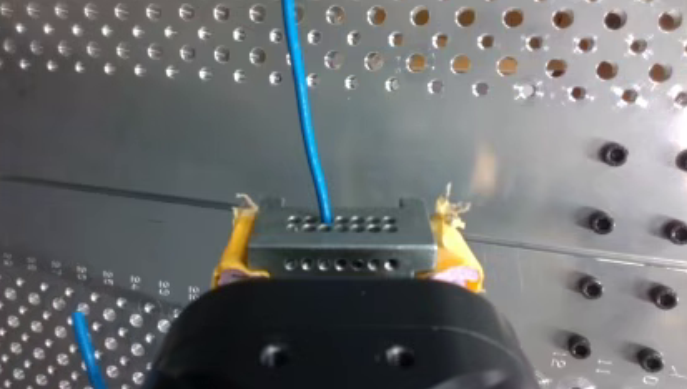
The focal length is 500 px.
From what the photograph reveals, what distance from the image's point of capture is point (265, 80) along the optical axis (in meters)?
0.255

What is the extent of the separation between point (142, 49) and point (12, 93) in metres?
0.098

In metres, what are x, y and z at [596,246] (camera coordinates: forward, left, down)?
(0.226, -0.114, 0.024)

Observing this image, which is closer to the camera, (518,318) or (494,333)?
(494,333)

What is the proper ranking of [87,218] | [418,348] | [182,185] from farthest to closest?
[87,218] → [182,185] → [418,348]

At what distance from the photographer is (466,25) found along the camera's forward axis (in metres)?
0.224

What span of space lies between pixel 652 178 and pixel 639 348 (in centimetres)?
7.8

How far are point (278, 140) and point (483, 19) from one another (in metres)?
0.114

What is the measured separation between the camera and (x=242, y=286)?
3.39 inches

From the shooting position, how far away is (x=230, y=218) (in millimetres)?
278

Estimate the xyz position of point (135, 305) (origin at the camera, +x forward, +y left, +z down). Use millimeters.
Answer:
(308, 129, 69)

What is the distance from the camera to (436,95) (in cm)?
23.2

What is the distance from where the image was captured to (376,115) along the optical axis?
24.2cm

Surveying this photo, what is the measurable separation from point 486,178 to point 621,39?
0.257 feet

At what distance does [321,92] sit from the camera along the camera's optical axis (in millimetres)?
248

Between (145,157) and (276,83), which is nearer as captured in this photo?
(276,83)

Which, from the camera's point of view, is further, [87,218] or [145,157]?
[87,218]

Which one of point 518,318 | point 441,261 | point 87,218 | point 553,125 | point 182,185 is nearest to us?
point 441,261

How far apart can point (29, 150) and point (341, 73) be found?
205mm

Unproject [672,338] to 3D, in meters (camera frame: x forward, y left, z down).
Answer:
(0.223, -0.147, 0.064)

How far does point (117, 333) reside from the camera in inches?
12.46

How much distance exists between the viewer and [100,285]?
31.3 cm

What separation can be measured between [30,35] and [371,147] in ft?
0.695
